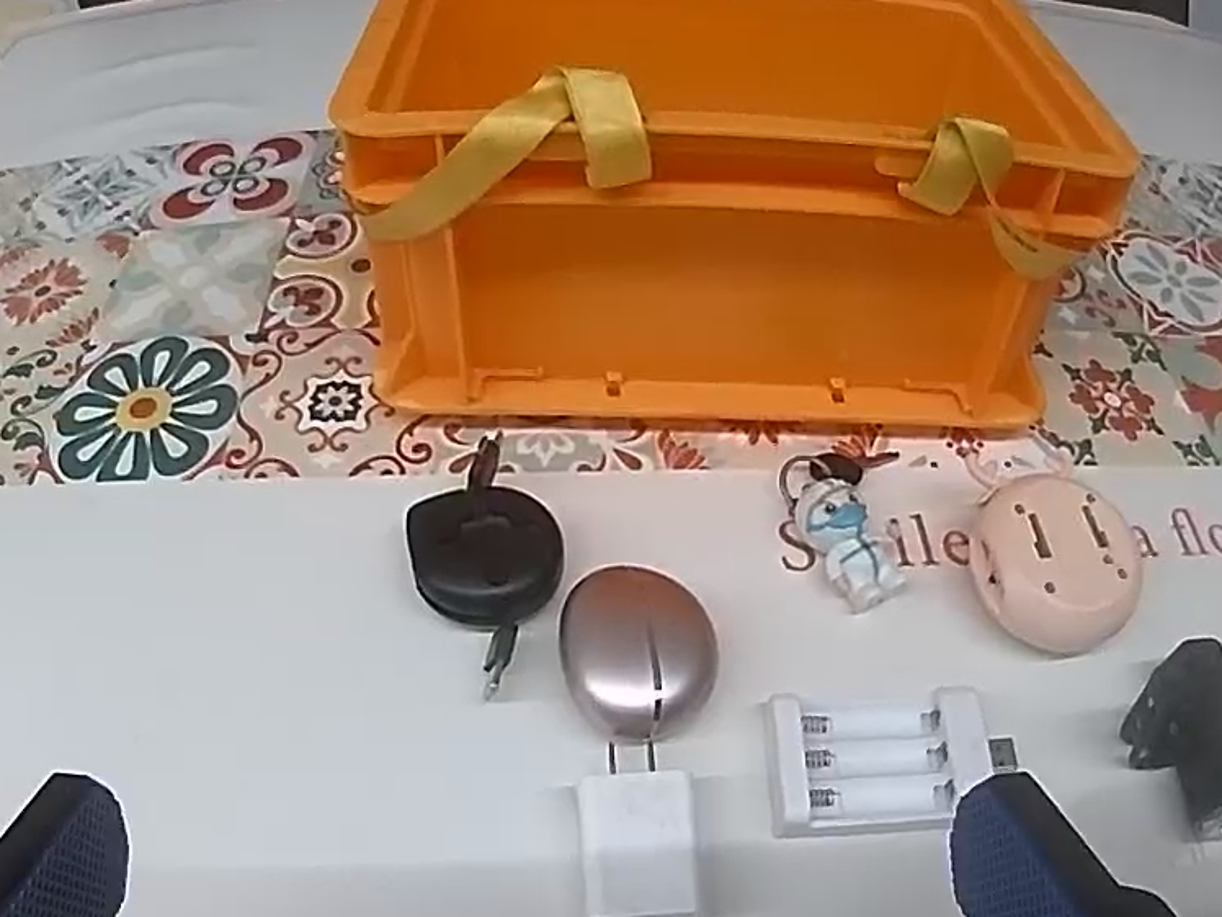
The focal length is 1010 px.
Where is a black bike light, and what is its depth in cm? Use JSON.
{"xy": [1198, 738], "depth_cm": 29.5}
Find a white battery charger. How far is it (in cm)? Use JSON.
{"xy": [879, 757], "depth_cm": 31.7}
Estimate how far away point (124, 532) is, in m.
0.392
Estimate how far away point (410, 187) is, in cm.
33.3
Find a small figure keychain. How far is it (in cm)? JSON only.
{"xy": [855, 533], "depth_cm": 35.8}
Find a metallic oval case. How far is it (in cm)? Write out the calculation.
Location: (637, 651)
Edges: (559, 653), (718, 653)
Size in pixels = 718 - 559 = 159 px
True size ~ 5.2 cm
Distance = focal length * true size / size in pixels = 1010 * 5.2 / 159 = 33.0 cm
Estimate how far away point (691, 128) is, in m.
0.308
